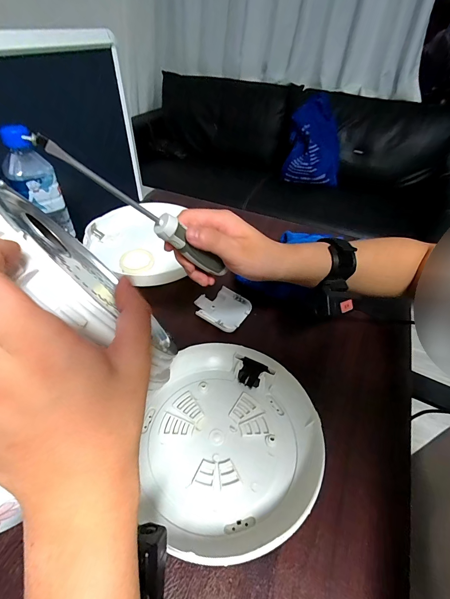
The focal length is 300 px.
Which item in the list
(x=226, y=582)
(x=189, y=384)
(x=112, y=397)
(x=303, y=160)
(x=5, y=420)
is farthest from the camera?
(x=303, y=160)

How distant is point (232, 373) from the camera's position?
0.370 metres

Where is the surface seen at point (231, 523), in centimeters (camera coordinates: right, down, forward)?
(0.6, 19.8, 25.8)

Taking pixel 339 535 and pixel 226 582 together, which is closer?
pixel 226 582

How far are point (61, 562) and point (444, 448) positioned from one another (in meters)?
0.340

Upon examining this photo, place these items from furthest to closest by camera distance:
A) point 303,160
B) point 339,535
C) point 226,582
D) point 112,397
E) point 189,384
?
point 303,160, point 189,384, point 339,535, point 226,582, point 112,397

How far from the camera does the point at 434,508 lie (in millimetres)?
288

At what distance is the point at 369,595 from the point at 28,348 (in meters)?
0.318

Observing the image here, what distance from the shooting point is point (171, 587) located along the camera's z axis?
0.229m

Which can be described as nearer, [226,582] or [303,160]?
[226,582]

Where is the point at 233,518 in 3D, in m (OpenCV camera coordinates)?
(0.007, 0.196, 0.261)

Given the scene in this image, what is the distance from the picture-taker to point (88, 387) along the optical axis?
0.433 ft

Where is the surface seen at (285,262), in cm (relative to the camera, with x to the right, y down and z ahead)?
(6.2, -3.8, 30.8)

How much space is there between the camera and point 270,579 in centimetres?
23.7

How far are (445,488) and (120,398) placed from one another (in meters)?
0.316

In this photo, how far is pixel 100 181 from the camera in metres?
0.218

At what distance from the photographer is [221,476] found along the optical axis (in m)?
0.281

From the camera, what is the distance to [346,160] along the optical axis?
1.540 m

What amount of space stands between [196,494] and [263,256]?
232mm

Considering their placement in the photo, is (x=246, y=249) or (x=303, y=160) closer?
(x=246, y=249)

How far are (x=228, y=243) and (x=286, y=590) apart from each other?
290 millimetres

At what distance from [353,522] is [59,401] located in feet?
0.943

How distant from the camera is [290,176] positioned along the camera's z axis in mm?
1607
